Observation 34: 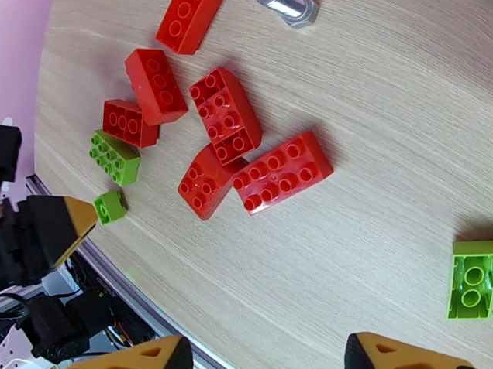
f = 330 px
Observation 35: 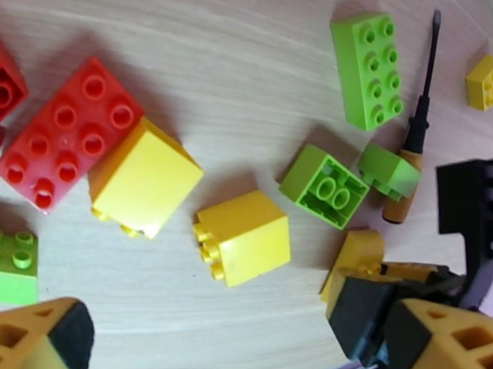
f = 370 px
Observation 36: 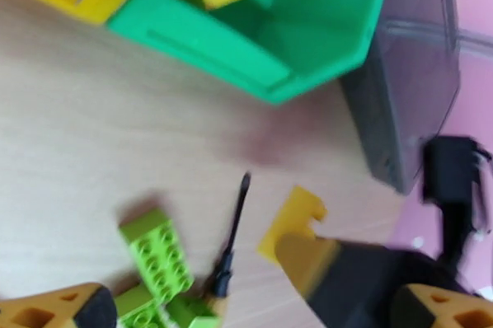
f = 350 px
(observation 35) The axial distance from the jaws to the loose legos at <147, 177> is six centimetres.
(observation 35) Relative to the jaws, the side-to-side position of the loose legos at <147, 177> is four centimetres to the left.
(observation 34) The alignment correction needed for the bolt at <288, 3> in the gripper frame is one centimetre to the right and ten centimetres up.
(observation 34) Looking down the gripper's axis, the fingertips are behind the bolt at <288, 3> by thirteen centimetres.
